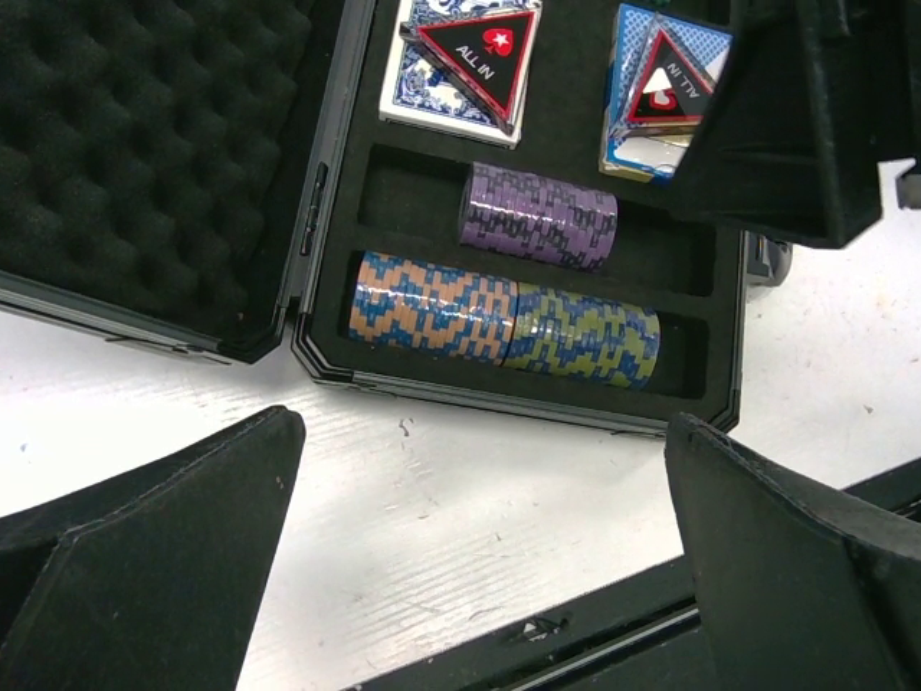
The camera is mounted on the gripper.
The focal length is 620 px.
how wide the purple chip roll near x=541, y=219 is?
0.036 m
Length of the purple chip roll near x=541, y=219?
I'd say 0.069 m.
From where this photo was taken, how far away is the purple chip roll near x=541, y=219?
The depth is 0.275 m.
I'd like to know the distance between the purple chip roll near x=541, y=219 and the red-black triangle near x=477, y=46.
About 0.088 m.
